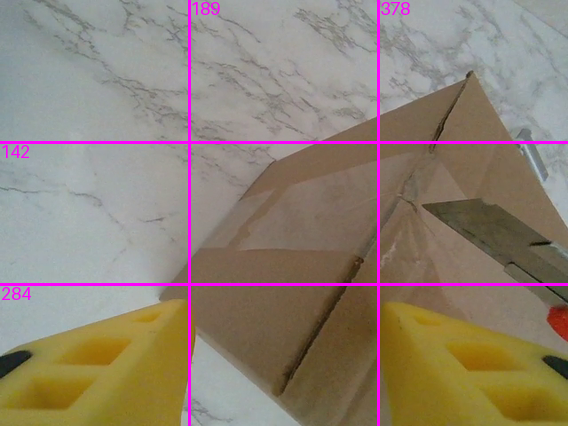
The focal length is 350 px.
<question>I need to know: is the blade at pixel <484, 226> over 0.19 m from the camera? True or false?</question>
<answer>False.</answer>
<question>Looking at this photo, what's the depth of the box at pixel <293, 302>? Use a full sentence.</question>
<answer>In this image, the depth of the box at pixel <293, 302> is roughly 0.103 m.</answer>
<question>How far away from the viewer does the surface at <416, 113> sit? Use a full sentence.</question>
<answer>The surface at <416, 113> has a depth from the camera of 0.139 m.</answer>
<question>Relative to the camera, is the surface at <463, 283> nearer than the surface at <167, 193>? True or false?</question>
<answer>True.</answer>
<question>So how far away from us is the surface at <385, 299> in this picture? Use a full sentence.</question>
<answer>The z-distance from the camera to the surface at <385, 299> is 0.098 m.</answer>
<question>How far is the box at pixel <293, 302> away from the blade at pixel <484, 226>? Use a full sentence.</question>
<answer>Measured in 3D, the distance from the box at pixel <293, 302> to the blade at pixel <484, 226> is 0.057 m.</answer>
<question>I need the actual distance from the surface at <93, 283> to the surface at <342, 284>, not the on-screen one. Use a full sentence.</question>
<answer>From the surface at <93, 283> to the surface at <342, 284> it is 0.173 m.</answer>
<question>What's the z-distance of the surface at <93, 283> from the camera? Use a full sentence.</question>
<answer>Seen from the camera, the surface at <93, 283> lies at a depth of 0.207 m.</answer>
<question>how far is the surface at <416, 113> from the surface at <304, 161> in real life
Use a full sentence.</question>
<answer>Going straight from the surface at <304, 161> to the surface at <416, 113> covers 0.079 m.</answer>
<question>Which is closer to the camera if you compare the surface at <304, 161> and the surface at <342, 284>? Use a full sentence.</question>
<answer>Of the surface at <304, 161> and the surface at <342, 284>, the one in front from the camera's view is the surface at <342, 284>.</answer>
